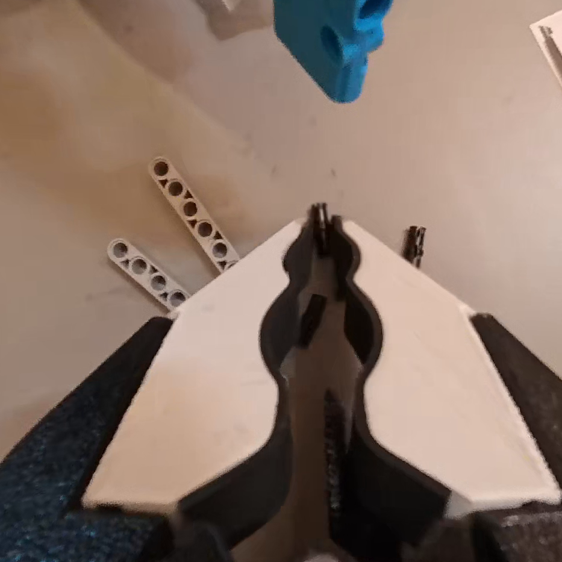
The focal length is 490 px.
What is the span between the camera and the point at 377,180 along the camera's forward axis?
0.502 feet

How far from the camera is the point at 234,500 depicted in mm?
70

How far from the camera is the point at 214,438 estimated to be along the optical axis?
73 mm

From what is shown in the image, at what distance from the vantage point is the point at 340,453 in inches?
5.80

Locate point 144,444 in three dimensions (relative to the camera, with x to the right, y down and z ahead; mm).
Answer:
(-19, 24, 73)

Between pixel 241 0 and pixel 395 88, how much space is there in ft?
0.20

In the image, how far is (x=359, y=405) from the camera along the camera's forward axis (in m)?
0.08

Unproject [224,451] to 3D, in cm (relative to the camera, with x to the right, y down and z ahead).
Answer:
(-0.7, 2.5, 7.1)

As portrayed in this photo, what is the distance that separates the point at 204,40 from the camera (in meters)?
0.16

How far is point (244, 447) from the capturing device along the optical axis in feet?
0.23

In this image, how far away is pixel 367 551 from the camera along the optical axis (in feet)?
0.47

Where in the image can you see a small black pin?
(318, 217)
